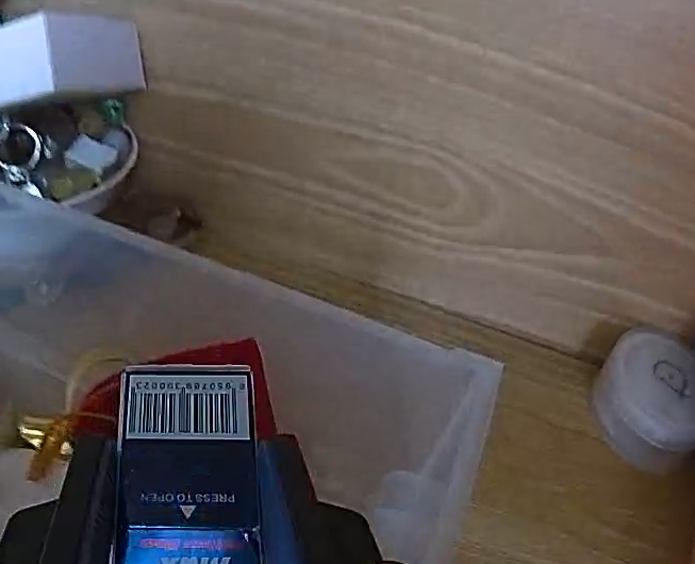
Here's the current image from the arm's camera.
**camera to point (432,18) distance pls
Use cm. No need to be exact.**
Looks like 26 cm.

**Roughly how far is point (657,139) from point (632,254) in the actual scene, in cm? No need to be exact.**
roughly 6 cm

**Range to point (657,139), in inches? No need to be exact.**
About 10 in from the camera.

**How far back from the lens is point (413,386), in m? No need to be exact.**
The depth is 0.20 m.

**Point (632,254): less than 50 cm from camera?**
yes

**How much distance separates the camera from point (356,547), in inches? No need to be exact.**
It's about 3 in away.

